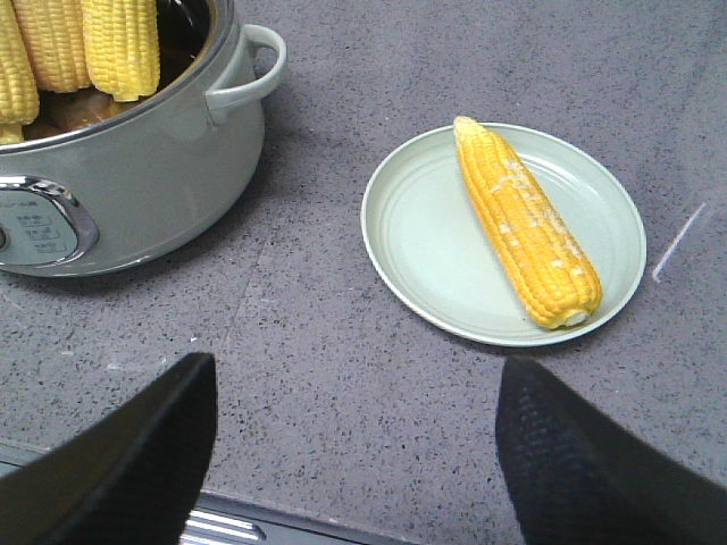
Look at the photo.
distance, fingertips to the corn at [553, 278]:
25.1cm.
jaw tips to the pot forward along the gripper's axis:
21.2cm.
left or right from the jaws to the green plate:
Right.
TCP lateral offset to the pot:
14.2cm left.
remaining fingertip advance to the green plate:
28.0cm.
